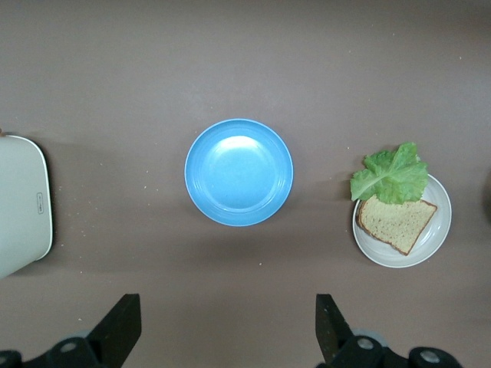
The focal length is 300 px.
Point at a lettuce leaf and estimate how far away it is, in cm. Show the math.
Location: (394, 176)
Endpoints: (386, 150), (391, 203)
Span in the image = sqrt((391 - 386)^2 + (203 - 150)^2) = 53 px
Actual span ≈ 10.4 cm
Distance = focal length * actual span / span in the image = 300 * 10.4 / 53 = 58.9 cm
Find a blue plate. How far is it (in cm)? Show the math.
Location: (239, 165)
Endpoints: (185, 172), (292, 172)
Span in the image = 292 - 185 = 107 px
Actual span ≈ 19.9 cm
Distance = focal length * actual span / span in the image = 300 * 19.9 / 107 = 55.8 cm
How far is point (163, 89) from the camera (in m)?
0.542
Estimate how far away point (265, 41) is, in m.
0.539
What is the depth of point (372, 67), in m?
0.555
